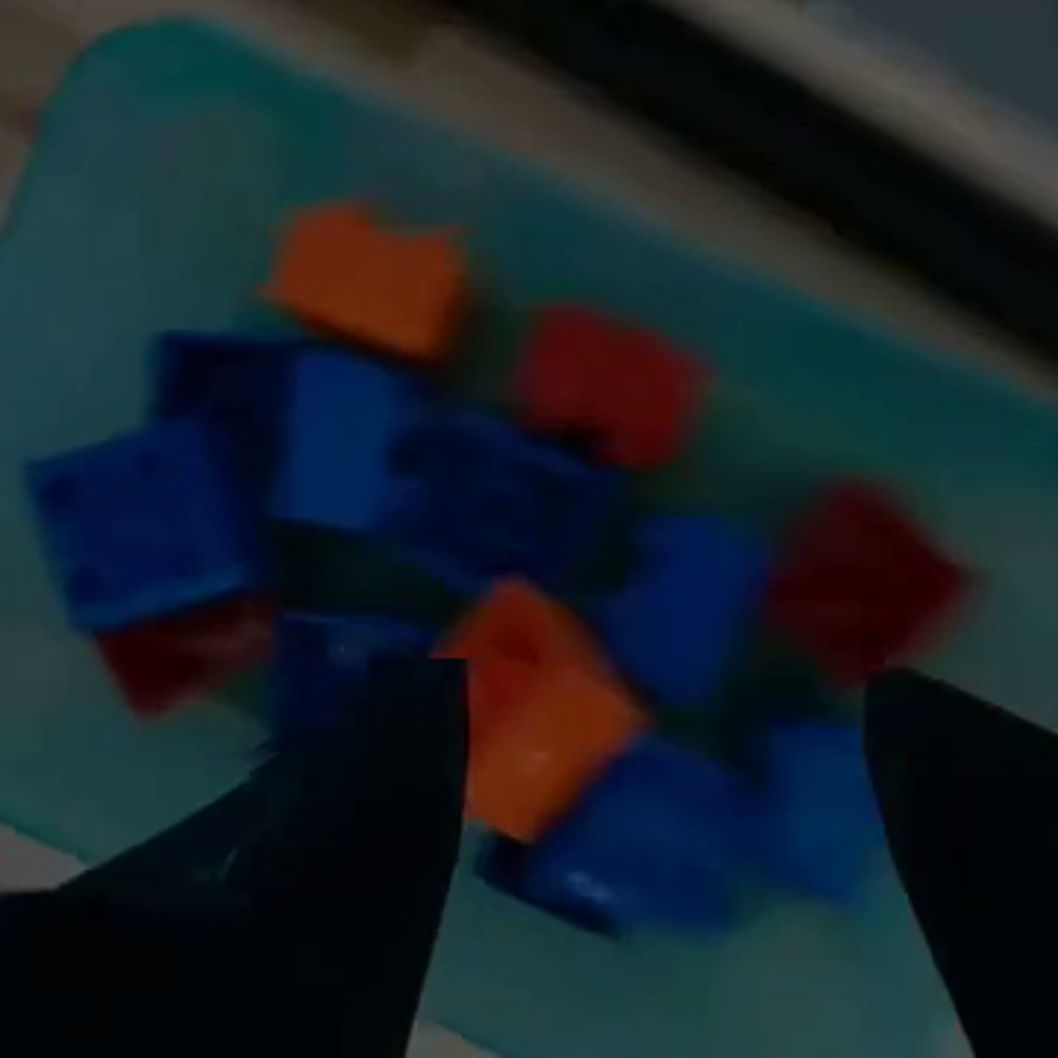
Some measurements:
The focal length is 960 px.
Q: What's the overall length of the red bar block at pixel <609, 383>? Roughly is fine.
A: Roughly 32 mm.
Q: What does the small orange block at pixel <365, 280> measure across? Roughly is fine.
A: Just about 22 mm.
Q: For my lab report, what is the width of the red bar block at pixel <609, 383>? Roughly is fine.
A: 22 mm, roughly.
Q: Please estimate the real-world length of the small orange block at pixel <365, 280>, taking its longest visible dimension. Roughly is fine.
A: About 36 mm.
